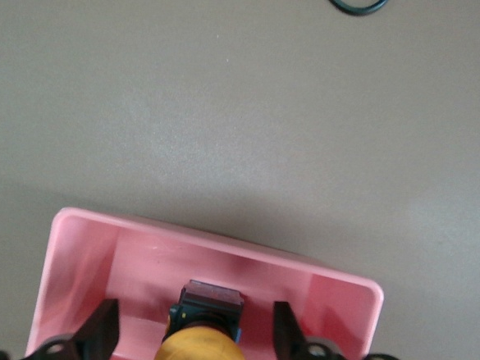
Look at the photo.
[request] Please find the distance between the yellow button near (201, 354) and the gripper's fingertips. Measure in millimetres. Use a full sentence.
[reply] The yellow button near (201, 354) lies roughly 41 mm from the fingertips.
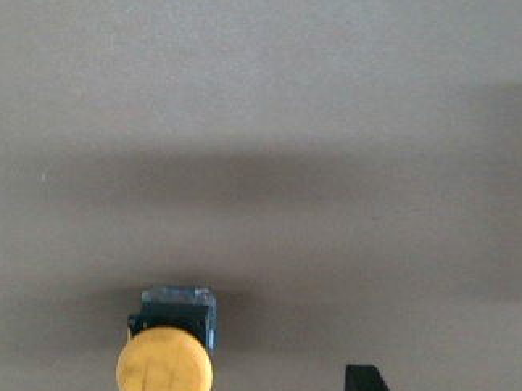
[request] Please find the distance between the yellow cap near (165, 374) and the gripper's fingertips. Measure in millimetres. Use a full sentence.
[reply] The yellow cap near (165, 374) lies roughly 92 mm from the fingertips.
